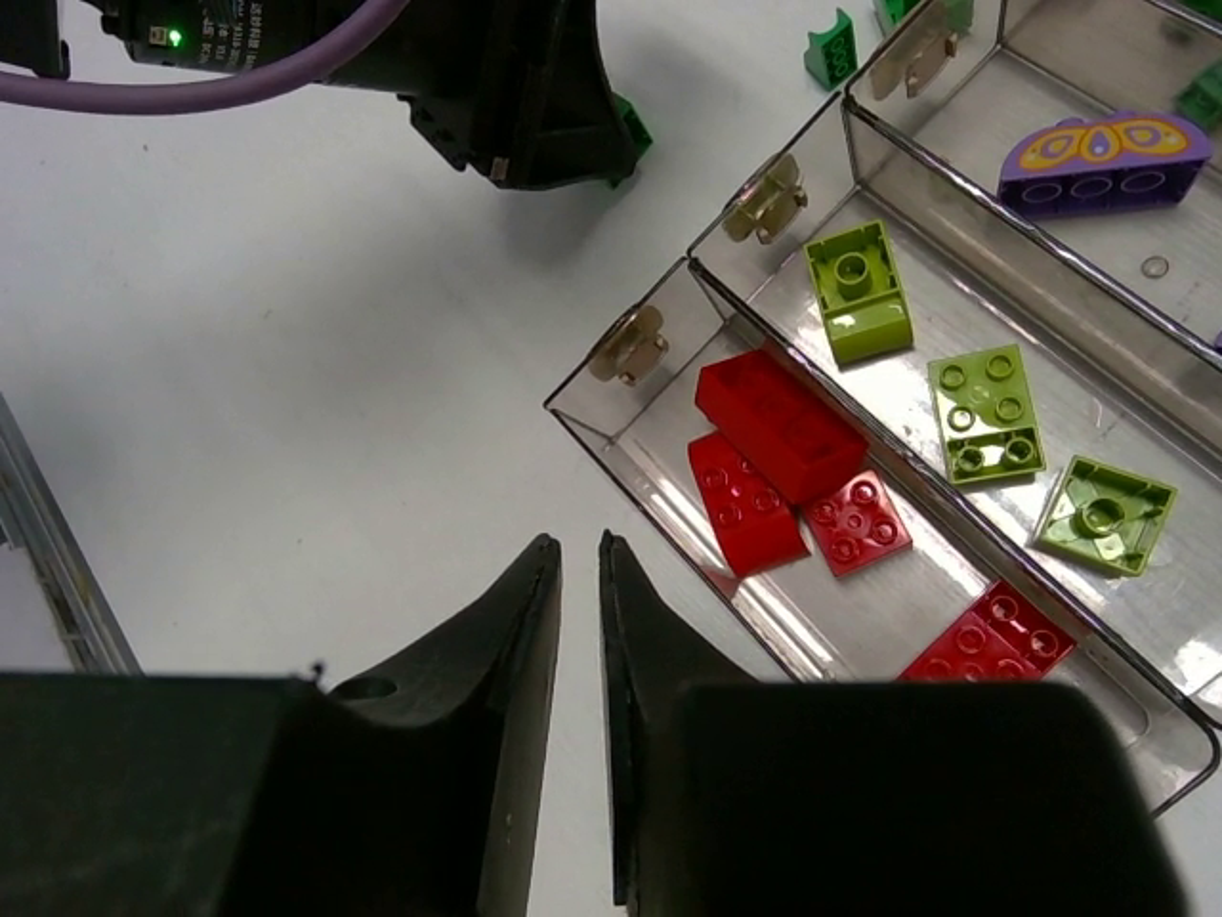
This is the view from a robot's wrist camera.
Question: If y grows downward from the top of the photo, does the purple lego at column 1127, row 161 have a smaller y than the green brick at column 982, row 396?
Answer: yes

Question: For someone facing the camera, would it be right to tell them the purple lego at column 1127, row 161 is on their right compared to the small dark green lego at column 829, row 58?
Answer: no

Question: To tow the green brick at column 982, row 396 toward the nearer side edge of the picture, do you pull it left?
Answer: no

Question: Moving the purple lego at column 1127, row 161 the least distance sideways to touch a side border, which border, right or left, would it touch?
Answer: right

